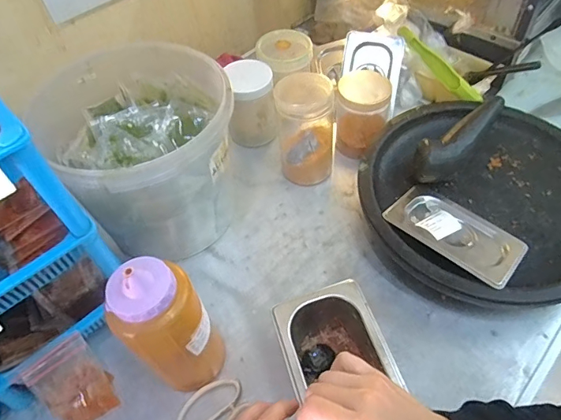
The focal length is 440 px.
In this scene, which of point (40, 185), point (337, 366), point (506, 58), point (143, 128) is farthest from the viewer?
point (506, 58)

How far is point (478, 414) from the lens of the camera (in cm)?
34.7

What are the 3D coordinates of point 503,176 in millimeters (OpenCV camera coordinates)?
(361, -55, 686)

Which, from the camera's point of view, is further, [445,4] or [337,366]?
[445,4]

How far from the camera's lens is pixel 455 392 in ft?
1.798

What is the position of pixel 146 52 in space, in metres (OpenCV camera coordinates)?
(-0.189, -0.224, 0.621)

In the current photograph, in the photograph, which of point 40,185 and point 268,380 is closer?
point 40,185

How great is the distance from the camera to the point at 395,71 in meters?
0.815

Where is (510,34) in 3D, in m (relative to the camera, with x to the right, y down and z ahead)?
(0.427, -0.326, 0.771)

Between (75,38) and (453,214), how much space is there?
2.352ft

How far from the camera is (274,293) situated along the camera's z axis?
644 millimetres

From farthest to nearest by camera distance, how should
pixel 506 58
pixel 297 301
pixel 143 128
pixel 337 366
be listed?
pixel 506 58 > pixel 143 128 > pixel 297 301 > pixel 337 366

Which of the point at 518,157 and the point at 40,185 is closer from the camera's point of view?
the point at 40,185

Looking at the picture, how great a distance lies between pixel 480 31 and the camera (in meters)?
0.797

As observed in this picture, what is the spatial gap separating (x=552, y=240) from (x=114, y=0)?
2.759 feet

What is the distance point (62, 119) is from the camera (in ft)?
2.036

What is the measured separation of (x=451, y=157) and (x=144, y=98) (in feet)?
1.543

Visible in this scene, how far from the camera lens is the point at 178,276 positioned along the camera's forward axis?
1.473 feet

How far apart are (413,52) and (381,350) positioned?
57.0 centimetres

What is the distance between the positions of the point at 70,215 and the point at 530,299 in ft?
1.775

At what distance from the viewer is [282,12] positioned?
100.7 cm

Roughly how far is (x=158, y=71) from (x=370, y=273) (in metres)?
0.430

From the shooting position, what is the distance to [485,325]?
58.9cm
